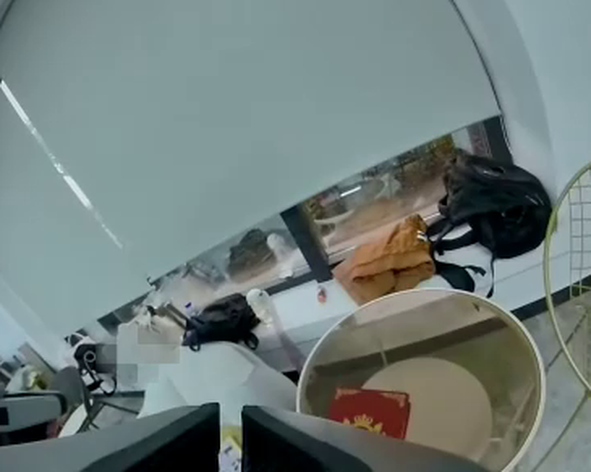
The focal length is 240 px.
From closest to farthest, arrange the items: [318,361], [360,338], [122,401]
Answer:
1. [318,361]
2. [360,338]
3. [122,401]

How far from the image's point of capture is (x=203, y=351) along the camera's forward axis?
804 mm

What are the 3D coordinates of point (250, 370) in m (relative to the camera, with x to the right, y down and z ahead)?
(-0.134, 0.446, 0.720)

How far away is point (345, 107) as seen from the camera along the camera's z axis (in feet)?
2.74

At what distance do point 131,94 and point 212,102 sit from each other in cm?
35.5

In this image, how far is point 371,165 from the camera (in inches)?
35.43

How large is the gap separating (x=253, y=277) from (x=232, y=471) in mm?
1100

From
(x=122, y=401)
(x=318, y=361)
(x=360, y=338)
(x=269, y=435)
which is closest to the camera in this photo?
(x=269, y=435)

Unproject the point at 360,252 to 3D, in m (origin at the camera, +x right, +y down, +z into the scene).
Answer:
(0.264, 0.065, 1.025)

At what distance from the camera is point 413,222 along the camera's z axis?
97.1 centimetres

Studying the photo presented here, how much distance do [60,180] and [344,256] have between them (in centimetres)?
150.9

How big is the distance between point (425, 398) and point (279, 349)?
0.61 meters

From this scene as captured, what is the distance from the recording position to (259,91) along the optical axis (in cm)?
82.2

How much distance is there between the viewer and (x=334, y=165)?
91.0 centimetres

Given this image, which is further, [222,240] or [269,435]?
[222,240]

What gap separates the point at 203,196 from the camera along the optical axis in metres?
0.97

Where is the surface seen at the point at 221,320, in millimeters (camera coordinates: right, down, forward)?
(-295, 345, 919)

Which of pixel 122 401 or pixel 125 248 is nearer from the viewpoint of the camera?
pixel 125 248

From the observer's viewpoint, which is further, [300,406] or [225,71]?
[225,71]

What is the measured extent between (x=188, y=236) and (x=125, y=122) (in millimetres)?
579

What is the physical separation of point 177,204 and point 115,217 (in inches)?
14.64

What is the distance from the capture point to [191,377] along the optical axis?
0.80 meters

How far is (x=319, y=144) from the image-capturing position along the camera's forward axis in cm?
88.5
